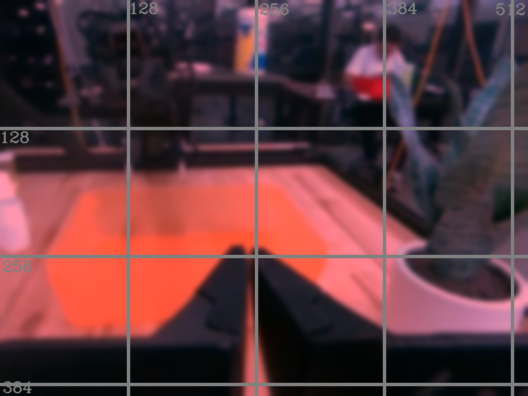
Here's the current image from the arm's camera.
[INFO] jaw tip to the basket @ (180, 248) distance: 35.6 cm
